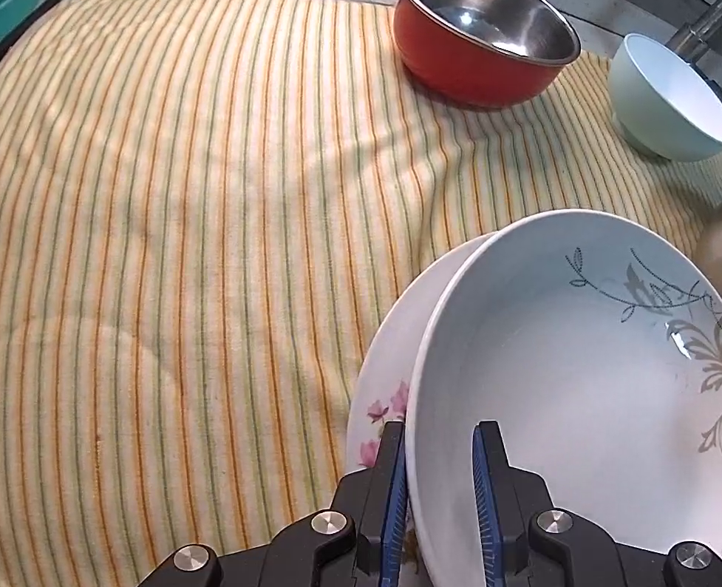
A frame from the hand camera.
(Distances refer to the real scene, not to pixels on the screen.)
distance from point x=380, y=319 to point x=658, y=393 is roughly 13 cm
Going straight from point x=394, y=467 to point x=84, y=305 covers 14 cm.
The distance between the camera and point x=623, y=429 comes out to 16 cm.
